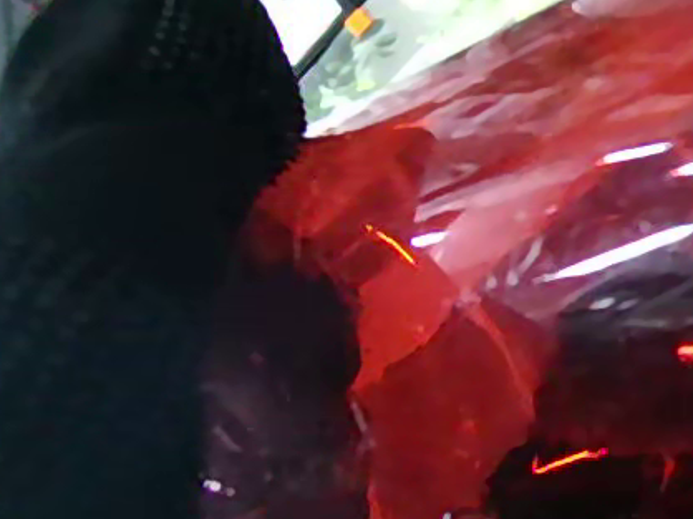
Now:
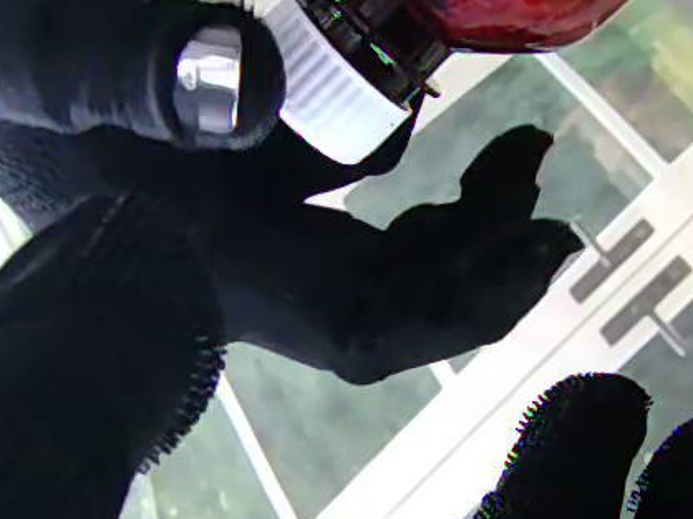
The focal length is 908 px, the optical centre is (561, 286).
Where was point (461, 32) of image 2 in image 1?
moved
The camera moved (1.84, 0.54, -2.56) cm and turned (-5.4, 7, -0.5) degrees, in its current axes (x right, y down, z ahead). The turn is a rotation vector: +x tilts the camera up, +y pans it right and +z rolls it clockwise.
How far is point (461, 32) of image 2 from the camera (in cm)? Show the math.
Match in image 1: it moved, so can't triangulate
Depth ≈ 15.2 cm
